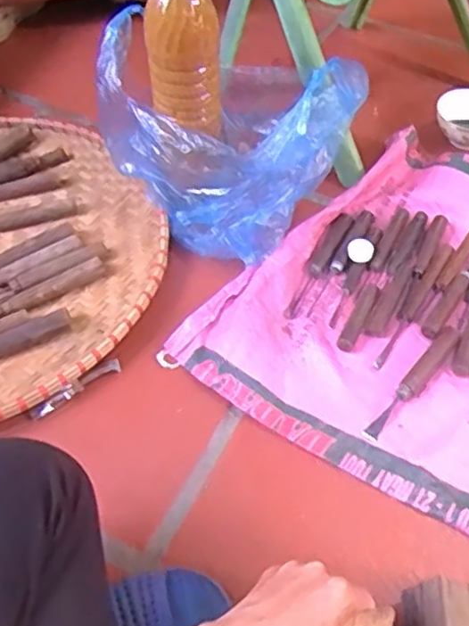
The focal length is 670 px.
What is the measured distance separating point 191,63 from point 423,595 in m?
0.587

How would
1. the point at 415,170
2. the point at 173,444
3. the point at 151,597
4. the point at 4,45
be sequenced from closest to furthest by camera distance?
the point at 151,597 → the point at 173,444 → the point at 415,170 → the point at 4,45

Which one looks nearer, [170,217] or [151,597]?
[151,597]

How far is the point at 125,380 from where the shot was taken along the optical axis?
2.435 feet

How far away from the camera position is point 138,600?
22.54 inches

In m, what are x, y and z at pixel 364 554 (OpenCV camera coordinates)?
(0.119, 0.215, 0.614)

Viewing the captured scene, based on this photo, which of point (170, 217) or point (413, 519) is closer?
point (413, 519)

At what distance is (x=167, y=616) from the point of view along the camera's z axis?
569 millimetres

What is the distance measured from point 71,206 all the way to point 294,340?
1.148 ft

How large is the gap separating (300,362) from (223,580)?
234mm

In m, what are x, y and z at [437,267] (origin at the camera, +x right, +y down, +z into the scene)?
(0.255, -0.058, 0.814)

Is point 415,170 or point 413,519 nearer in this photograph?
point 413,519

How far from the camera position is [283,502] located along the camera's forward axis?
0.648 meters

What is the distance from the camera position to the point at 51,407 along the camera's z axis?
2.357 feet

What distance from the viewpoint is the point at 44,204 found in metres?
0.891

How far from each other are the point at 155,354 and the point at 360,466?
0.825 feet

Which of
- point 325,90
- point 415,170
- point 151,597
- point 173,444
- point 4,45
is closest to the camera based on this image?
point 151,597

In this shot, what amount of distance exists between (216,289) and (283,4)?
0.386 metres

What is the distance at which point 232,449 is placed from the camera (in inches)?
27.20

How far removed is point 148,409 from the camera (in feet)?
2.378

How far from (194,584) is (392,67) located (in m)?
0.821

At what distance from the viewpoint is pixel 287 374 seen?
72.9 cm

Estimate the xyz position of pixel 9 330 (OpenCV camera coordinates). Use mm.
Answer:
(-238, 16, 764)
